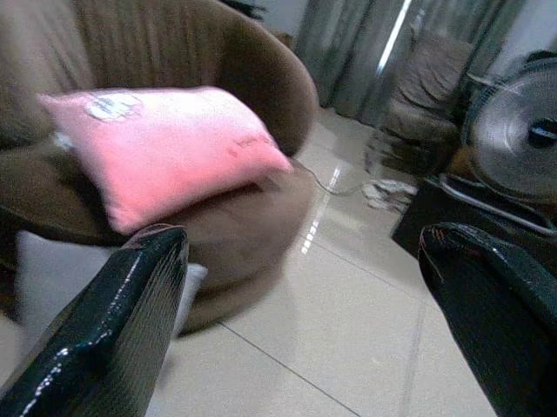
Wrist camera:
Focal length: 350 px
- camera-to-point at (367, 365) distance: 94.9 centimeters
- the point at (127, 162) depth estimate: 53.8 centimeters
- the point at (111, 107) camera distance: 58.1 centimeters
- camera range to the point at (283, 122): 100.3 centimeters
